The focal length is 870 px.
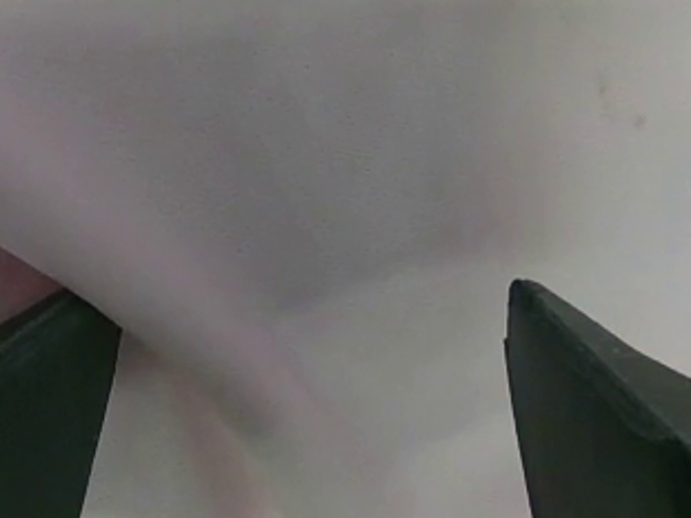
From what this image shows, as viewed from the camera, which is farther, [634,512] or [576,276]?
[576,276]

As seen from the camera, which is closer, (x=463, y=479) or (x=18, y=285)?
(x=18, y=285)

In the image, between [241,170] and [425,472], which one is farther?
[425,472]

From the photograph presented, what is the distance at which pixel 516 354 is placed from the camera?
0.471 feet

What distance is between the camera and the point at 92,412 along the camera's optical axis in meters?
0.138

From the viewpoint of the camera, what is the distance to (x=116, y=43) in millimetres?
127

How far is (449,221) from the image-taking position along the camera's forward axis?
16.6cm

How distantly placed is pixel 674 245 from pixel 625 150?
31mm

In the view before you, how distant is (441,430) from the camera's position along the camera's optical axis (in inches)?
6.99

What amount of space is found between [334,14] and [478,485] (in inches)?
4.03

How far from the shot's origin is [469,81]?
15.9cm

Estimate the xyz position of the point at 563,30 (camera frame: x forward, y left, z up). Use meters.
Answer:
(0.165, -0.042, 0.044)

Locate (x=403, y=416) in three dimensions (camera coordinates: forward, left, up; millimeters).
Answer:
(173, -11, -31)

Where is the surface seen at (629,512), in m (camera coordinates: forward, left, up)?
(0.088, -0.028, -0.025)

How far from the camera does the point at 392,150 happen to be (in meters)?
0.155

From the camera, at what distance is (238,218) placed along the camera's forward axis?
0.482 feet

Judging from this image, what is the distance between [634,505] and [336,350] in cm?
8.4

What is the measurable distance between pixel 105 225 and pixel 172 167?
14 millimetres

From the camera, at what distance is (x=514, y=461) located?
7.37 inches

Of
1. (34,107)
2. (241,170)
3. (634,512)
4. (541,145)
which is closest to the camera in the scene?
(634,512)

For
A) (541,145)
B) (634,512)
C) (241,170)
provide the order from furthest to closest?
(541,145) > (241,170) > (634,512)

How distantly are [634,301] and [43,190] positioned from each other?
0.437 feet
